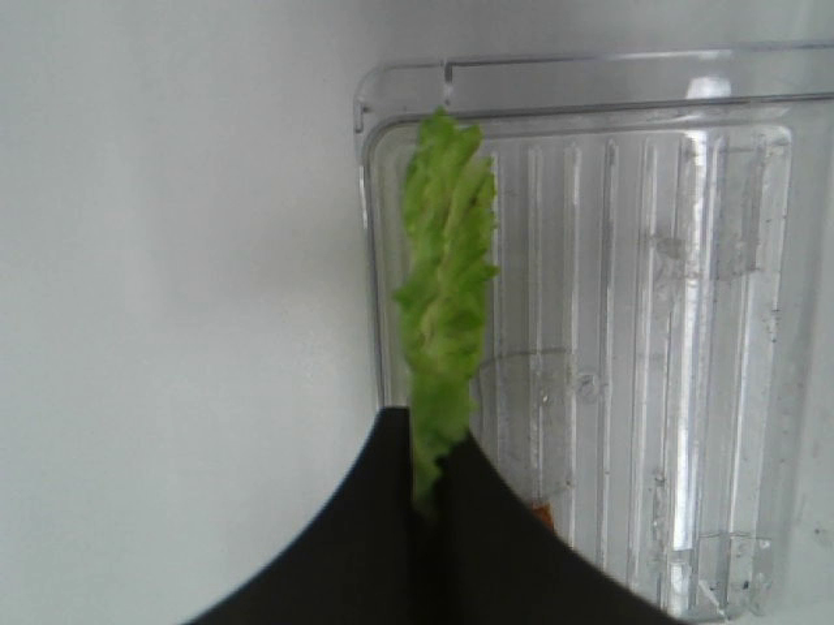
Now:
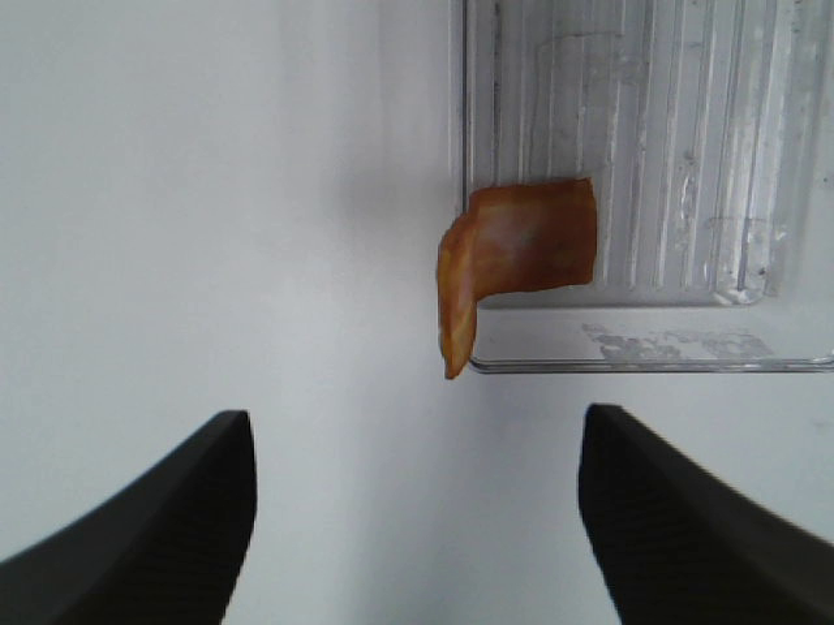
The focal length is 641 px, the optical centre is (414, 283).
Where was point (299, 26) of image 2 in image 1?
[194, 359]
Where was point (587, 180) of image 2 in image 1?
[544, 508]
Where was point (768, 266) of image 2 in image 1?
[751, 580]
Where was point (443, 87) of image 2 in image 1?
[372, 415]
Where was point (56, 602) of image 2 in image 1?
on the gripper
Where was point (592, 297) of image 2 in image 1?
out of view
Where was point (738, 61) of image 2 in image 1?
[708, 376]
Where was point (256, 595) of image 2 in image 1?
out of view
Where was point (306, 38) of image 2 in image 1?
[205, 371]
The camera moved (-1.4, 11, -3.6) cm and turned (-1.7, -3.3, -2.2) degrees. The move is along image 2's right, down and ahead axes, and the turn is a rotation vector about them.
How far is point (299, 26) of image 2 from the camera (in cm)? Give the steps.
Same point in image 1: (194, 359)
Lens distortion: small
Corrected for the turn = (194, 359) rotated by (1.7, 3.3, 2.2) degrees = (233, 331)
Shift in y = 331 − 26 = 305 px
Pixels from centre = 331 − 283 = 48 px
Depth = (focal length × move down − pixels from centre × move ahead) / shift = (641 × 11 − 48 × (-3.6)) / 305 = (7051 − (-172.8)) / 305 = 7223.8 / 305 = 23.7 cm
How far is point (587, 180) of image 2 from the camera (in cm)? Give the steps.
Same point in image 1: (544, 508)
Lens distortion: small
Corrected for the turn = (544, 508) rotated by (1.7, 3.3, 2.2) degrees = (573, 495)
Shift in y = 495 − 180 = 315 px
Pixels from centre = 495 − 283 = 212 px
Depth = (focal length × move down − pixels from centre × move ahead) / shift = (641 × 11 − 212 × (-3.6)) / 315 = (7051 − (-763.2)) / 315 = 7814.2 / 315 = 24.8 cm
